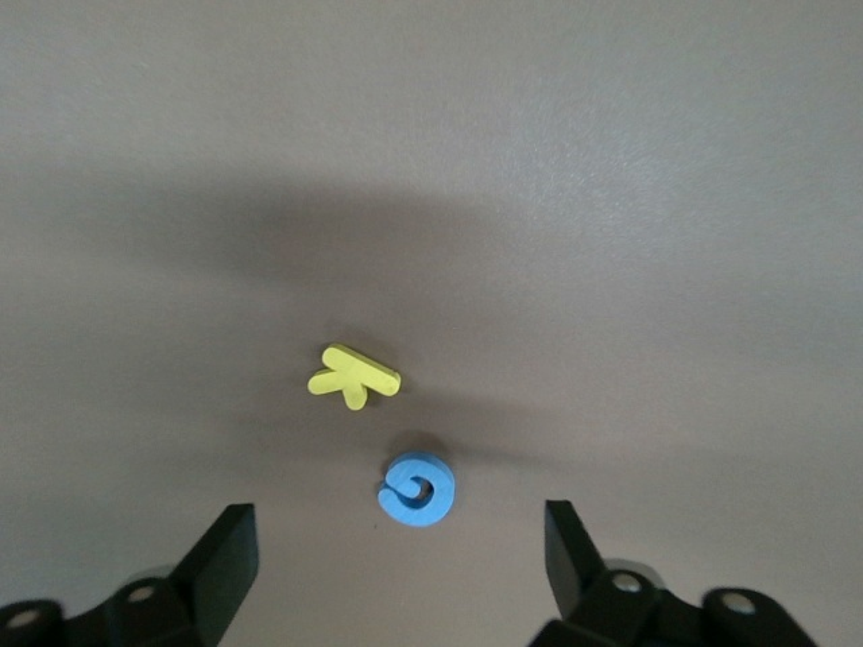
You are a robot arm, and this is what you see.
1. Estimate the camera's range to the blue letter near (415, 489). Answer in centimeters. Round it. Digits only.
22
